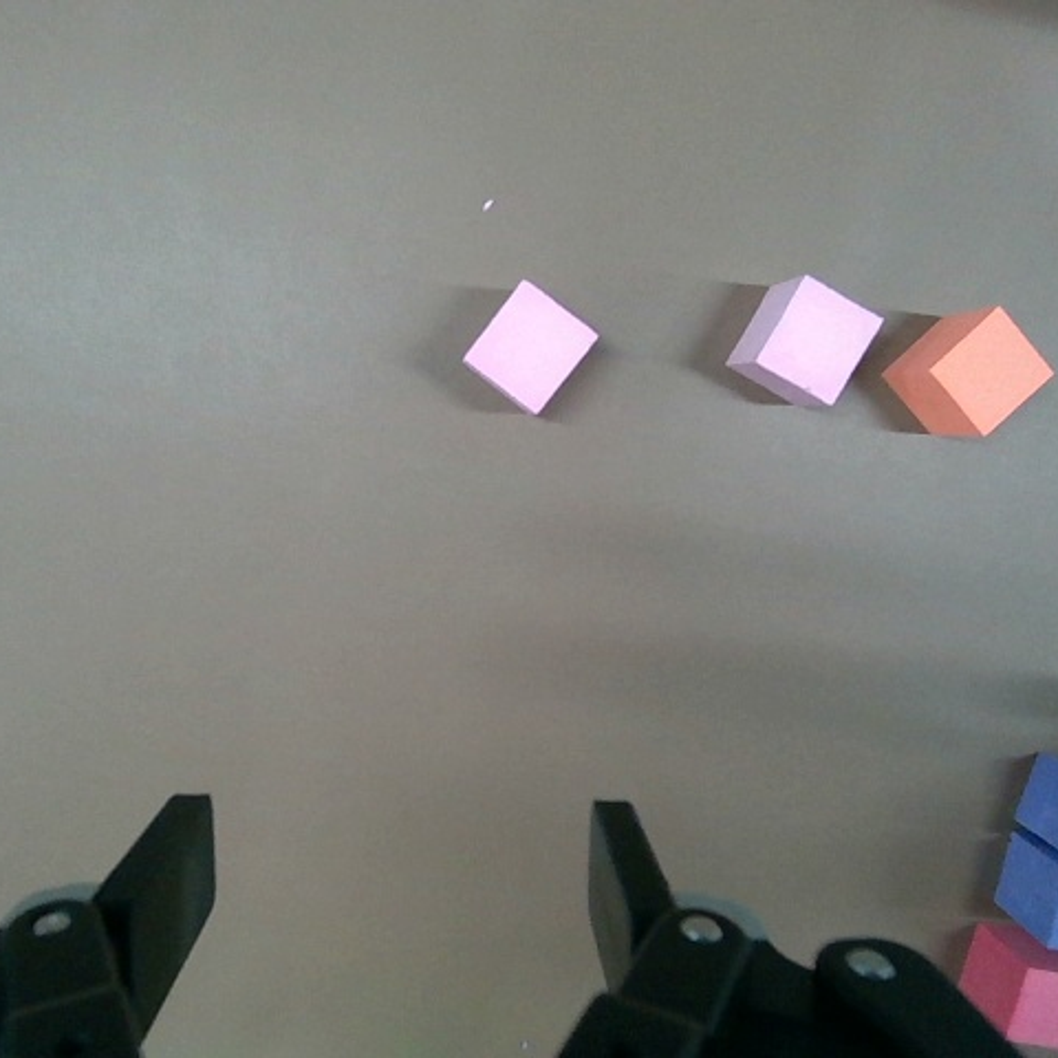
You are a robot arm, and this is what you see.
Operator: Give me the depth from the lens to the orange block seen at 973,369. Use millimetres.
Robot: 550 mm
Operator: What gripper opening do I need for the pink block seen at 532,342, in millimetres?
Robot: 57 mm
